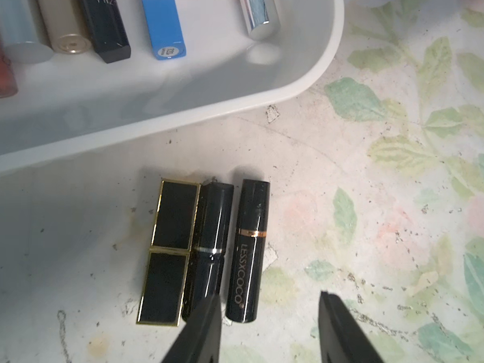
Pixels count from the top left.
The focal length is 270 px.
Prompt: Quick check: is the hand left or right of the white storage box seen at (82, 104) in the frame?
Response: Right.

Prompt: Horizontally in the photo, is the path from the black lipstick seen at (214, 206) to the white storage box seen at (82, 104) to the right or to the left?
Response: Left.

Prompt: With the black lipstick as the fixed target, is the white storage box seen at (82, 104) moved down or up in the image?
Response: Down.

